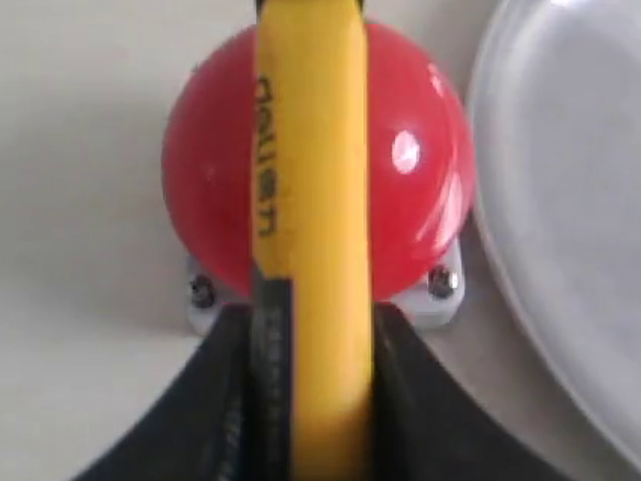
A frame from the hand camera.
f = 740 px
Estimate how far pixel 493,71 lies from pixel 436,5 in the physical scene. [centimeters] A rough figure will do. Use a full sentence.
A straight line from pixel 436,5 to pixel 493,71 would be 5 centimeters long.

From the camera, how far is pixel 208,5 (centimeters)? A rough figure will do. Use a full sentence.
Measured from the camera, pixel 208,5 is 30 centimeters away.

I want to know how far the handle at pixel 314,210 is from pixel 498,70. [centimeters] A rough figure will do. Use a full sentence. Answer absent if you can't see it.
A straight line from the handle at pixel 314,210 to pixel 498,70 would be 21 centimeters long.

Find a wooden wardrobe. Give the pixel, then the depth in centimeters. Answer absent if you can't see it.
absent

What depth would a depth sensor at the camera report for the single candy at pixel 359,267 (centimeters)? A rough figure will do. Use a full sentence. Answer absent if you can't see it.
absent

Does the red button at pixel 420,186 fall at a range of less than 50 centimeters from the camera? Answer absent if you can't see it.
Yep

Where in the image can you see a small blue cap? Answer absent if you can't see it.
absent

